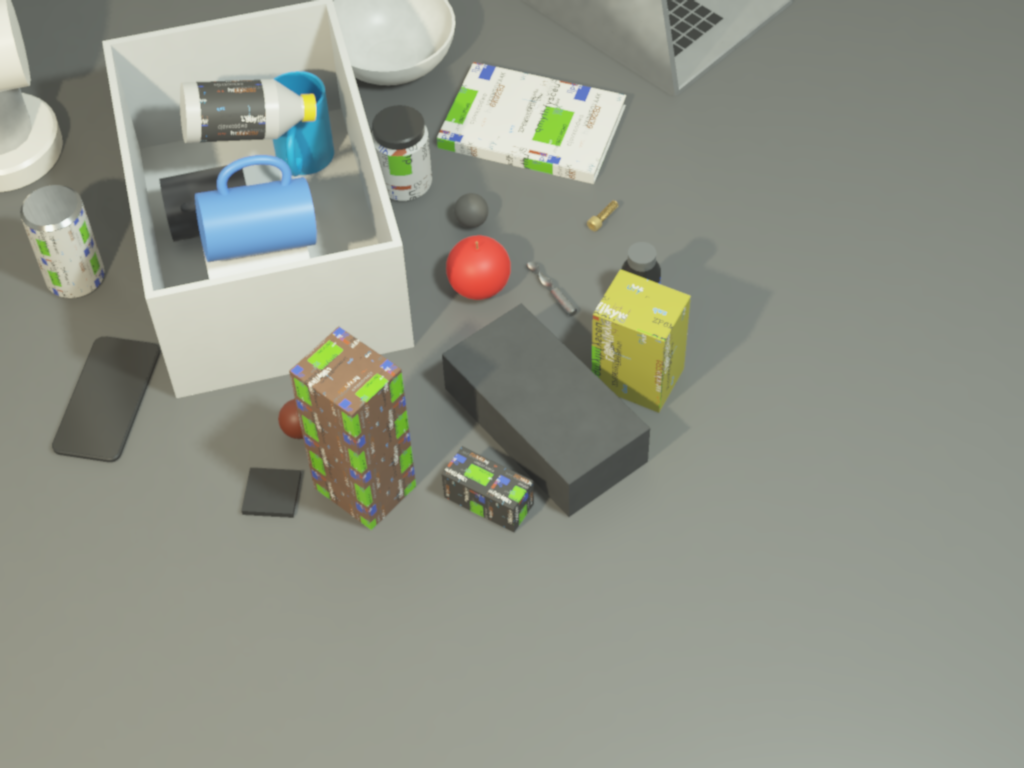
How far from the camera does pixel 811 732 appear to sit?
5.392ft

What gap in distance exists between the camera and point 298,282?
1786 mm

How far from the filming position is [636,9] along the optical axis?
79.75 inches

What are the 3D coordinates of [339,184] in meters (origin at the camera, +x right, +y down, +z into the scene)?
(-0.201, -0.232, 2.056)

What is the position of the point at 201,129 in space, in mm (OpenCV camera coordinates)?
(-337, -276, 1913)

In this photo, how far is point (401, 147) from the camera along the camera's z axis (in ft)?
6.455

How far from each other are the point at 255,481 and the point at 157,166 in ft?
1.549

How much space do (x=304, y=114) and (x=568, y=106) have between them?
33.2 cm

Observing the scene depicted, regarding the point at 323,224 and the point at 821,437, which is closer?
the point at 821,437

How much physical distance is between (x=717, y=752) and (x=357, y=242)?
2.371 ft

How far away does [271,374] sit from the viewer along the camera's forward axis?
1894mm

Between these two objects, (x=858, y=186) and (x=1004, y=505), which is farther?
(x=858, y=186)

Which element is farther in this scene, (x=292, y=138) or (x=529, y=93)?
(x=529, y=93)

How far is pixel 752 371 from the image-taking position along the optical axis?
1888 millimetres

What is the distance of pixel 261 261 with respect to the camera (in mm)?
1891

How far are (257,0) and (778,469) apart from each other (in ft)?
3.075

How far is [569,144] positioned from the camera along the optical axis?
6.773 feet

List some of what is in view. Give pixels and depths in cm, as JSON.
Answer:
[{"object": "box", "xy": [488, 489], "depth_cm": 175.5}, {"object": "bowl", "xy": [394, 37], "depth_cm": 219.5}]
